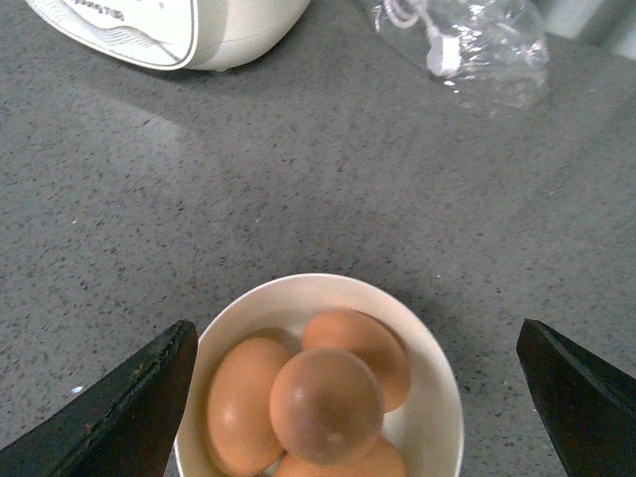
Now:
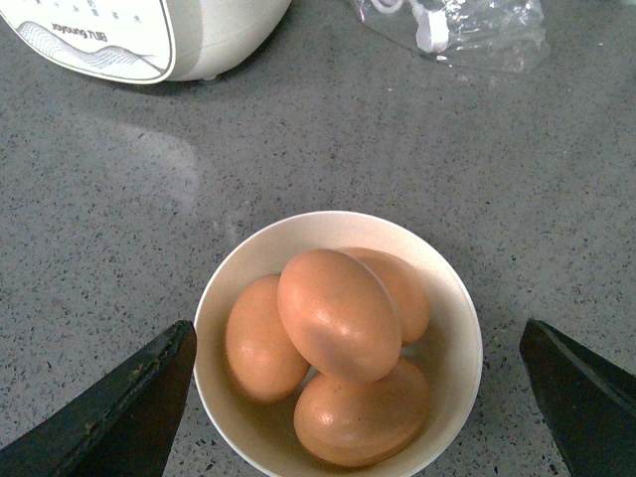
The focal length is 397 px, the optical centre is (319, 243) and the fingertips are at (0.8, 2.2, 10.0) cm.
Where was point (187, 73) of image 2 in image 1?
[202, 63]
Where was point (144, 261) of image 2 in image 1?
[147, 257]
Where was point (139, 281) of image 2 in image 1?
[141, 277]
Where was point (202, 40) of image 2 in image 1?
[223, 35]
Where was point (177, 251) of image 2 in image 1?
[181, 250]
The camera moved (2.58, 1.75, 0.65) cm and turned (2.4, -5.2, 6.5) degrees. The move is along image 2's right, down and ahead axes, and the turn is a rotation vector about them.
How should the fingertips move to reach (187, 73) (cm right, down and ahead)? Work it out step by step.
Match in image 1: (202, 63)
Lens distortion: small
Without the rotation = (202, 63) rotated by (-2.4, 5.2, -6.5) degrees = (224, 98)
Disparity in x = 224 - 187 = 37 px
Pixels from centre = 224 - 319 = -95 px
Depth = (focal length * move right - pixels from centre * move ahead) / disparity = (397 * 2.58 - (-95) * 0.65) / 37 = (1024.26 - (-61.75)) / 37 = 1086.01 / 37 = 29.4 cm
Right of the camera: about -9.9 cm
Down from the camera: about -12.8 cm
Offset = (right, down, depth) - fingertips = (-9.9, -12.8, 29.4) - (0.8, 2.2, 10.0) = (-10.7, -15.0, 19.4) cm
If I closed now, would that point be between the fingertips? no
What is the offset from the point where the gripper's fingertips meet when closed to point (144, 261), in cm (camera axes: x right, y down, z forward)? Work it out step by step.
Match in image 1: (147, 257)
Lens distortion: small
Without the rotation = (147, 257) rotated by (-2.4, 5.2, -6.5) degrees = (191, 290)
Disparity in x = 191 - 144 = 47 px
Pixels from centre = 191 - 319 = -128 px
Depth = (focal length * move right - pixels from centre * move ahead) / disparity = (397 * 2.58 - (-128) * 0.65) / 47 = (1024.26 - (-83.2)) / 47 = 1107.46 / 47 = 23.6 cm
Right of the camera = (x - centre x) * depth / focal length = (144 - 319) * 23.6 / 397 = -10.4 cm
Down from the camera = (y - centre y) * depth / focal length = (261 - 243) * 23.6 / 397 = 1.1 cm
Offset = (right, down, depth) - fingertips = (-10.4, 1.1, 23.6) - (0.8, 2.2, 10.0) = (-11.2, -1.1, 13.6) cm
If I closed now, would that point be between the fingertips? no
